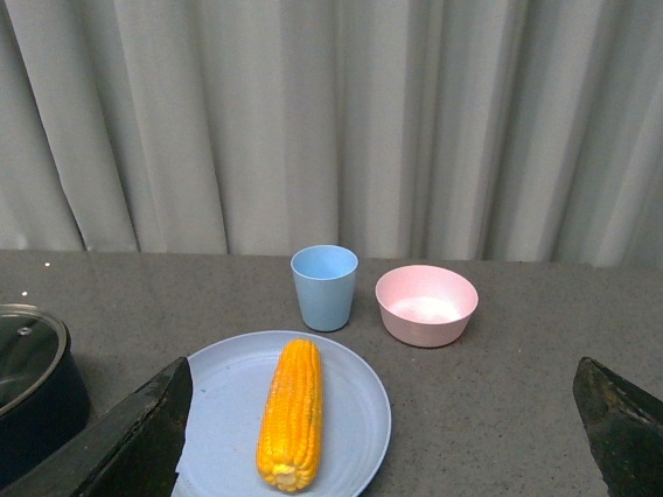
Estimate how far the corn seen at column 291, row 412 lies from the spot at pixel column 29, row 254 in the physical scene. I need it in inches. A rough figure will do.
23 in
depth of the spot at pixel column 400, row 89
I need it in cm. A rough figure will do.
60 cm
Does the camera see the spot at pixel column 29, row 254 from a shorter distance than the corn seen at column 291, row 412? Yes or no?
no
